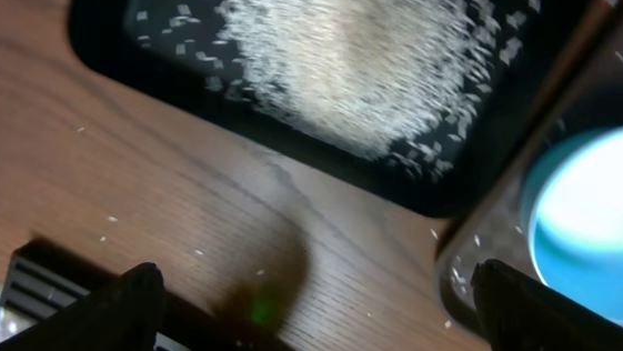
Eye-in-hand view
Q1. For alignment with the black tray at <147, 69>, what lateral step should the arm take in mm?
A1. left: 120

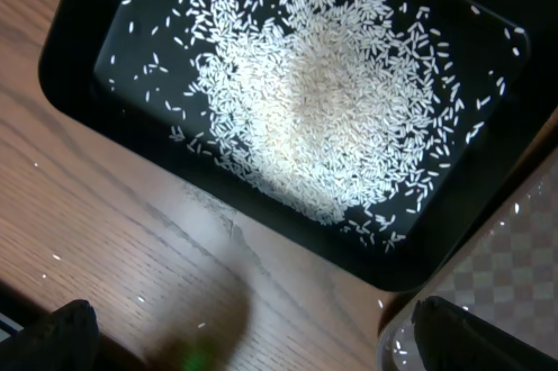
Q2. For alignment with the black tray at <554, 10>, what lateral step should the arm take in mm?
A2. right: 161

